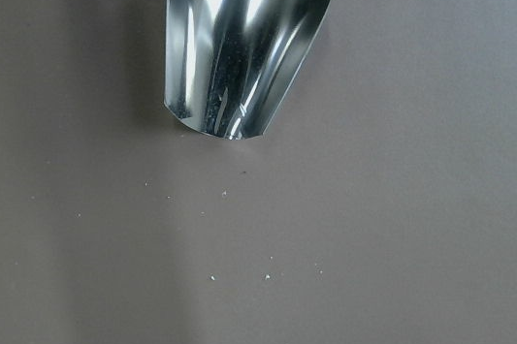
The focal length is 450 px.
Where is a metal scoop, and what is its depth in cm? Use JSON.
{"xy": [247, 31], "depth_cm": 28.1}
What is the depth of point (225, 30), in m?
0.282
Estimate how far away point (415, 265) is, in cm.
31.3
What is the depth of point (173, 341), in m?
0.331
